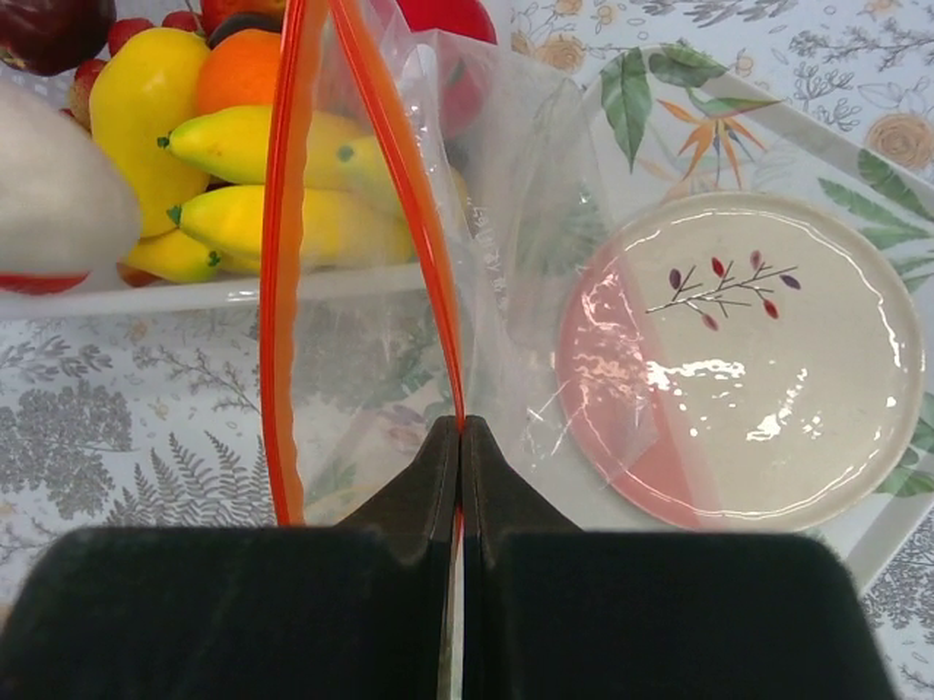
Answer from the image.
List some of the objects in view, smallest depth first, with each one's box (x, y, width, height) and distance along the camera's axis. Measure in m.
yellow banana: [158, 105, 205, 85], 0.231 m
orange fruit: [196, 29, 86, 86], 0.278 m
yellow banana: [89, 28, 120, 210], 0.294 m
white plastic basket: [0, 0, 423, 319], 0.311 m
yellow banana: [220, 254, 41, 22], 0.326 m
yellow banana: [123, 229, 97, 54], 0.337 m
dark purple fruit: [207, 12, 75, 38], 0.339 m
white round object: [556, 192, 368, 339], 0.342 m
red apple: [69, 58, 38, 73], 0.347 m
red apple: [107, 18, 48, 39], 0.362 m
white floral tray: [584, 44, 350, 545], 0.375 m
red apple: [117, 262, 44, 27], 0.394 m

